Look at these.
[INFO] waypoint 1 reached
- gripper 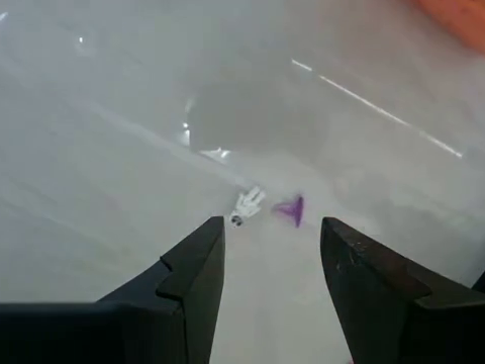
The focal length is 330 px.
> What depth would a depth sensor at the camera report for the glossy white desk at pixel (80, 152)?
241 millimeters.
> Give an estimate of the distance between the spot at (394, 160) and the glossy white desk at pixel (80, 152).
228 millimeters.
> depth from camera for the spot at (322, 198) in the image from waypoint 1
244 millimeters.
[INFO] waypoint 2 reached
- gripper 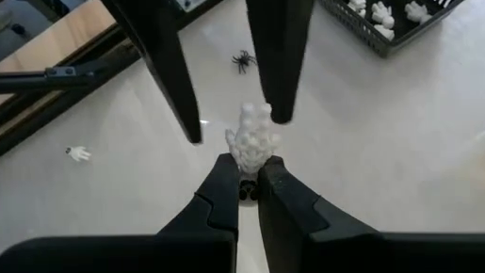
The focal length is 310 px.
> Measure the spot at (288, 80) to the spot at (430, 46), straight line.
298 millimeters.
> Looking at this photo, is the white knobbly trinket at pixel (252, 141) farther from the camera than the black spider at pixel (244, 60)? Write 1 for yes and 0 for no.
0
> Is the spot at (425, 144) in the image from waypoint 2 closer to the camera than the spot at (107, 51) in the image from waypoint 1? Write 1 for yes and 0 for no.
0
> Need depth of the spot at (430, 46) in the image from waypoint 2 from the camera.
340 millimeters.
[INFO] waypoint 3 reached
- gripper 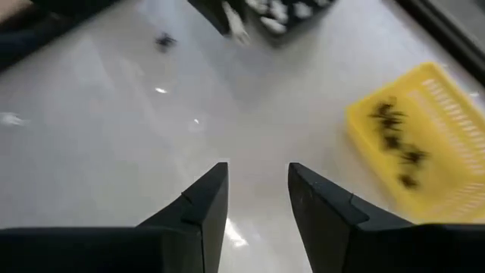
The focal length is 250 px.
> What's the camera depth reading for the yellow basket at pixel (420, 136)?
296 millimeters.
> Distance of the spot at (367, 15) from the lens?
343 millimeters.
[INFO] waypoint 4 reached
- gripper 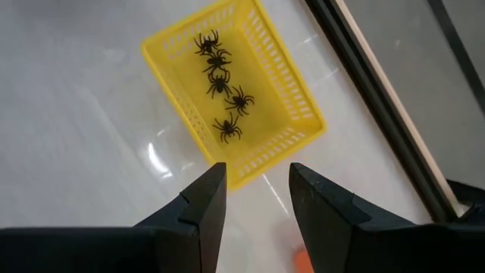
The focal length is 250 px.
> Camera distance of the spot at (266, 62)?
261 millimeters.
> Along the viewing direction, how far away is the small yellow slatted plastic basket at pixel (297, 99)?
249 millimeters.
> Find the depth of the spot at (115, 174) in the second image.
382 millimeters.
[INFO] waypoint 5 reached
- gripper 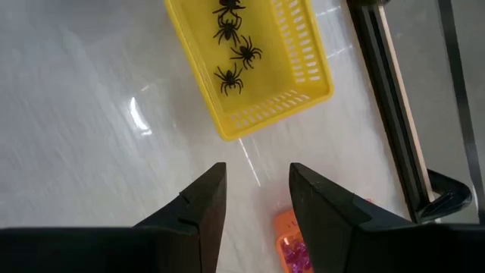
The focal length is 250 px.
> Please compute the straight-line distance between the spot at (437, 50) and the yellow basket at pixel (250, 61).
1479 millimeters.
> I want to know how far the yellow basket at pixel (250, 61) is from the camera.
258 millimeters.
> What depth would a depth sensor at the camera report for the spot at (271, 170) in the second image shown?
95 millimeters.
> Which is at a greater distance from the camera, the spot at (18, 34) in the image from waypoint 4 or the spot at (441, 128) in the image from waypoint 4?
The spot at (441, 128) in the image from waypoint 4.
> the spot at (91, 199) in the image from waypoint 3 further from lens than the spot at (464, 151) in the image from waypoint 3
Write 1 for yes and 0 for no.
1
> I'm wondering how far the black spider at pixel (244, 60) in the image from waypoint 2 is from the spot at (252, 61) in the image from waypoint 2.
12 millimeters.
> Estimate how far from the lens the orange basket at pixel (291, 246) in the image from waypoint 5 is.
313 millimeters.
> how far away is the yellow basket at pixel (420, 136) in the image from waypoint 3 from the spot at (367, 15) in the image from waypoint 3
182 millimeters.
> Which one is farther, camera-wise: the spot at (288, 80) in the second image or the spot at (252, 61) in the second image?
The spot at (252, 61) in the second image.
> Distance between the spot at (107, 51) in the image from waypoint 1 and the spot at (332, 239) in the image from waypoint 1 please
201 millimeters.
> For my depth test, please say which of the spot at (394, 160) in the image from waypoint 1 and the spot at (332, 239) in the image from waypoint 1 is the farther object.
The spot at (394, 160) in the image from waypoint 1.
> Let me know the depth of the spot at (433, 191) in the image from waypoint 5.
333 millimeters.
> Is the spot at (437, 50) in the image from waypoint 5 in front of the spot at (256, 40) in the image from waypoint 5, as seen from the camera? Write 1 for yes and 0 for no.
0
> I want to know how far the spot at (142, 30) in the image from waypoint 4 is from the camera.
260 millimeters.
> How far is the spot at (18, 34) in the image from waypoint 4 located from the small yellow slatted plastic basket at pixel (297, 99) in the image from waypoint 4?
287 millimeters.
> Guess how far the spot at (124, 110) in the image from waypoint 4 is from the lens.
261 millimeters.
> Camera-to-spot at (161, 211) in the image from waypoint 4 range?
64 millimeters.
